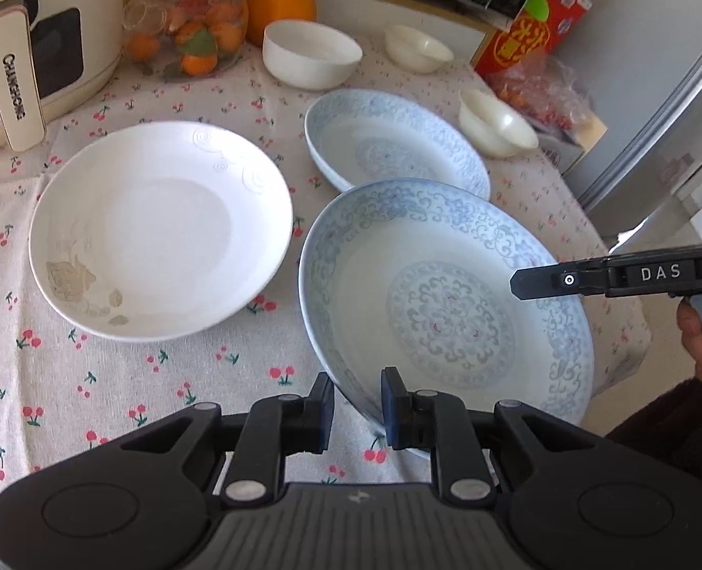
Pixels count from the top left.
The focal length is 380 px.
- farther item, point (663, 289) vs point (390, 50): point (390, 50)
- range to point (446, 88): 50 cm
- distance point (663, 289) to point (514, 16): 63 cm
